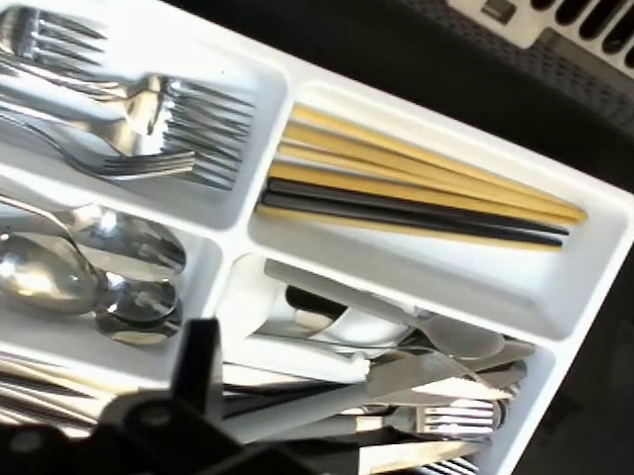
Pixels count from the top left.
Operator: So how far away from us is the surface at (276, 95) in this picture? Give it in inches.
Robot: I'd estimate 14.7 inches.
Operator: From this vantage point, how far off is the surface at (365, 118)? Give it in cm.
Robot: Approximately 39.9 centimeters.
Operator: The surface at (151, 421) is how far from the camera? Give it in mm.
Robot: It's roughly 111 millimeters from the lens.
